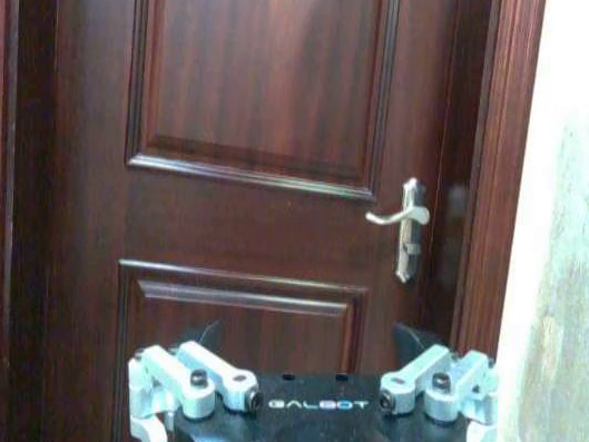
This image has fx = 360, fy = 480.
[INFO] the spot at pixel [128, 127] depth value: 638 millimeters.
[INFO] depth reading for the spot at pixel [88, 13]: 607 millimeters.
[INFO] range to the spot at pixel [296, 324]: 709 millimeters.
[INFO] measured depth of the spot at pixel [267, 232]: 684 millimeters.
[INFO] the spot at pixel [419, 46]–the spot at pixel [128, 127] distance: 541 millimeters.
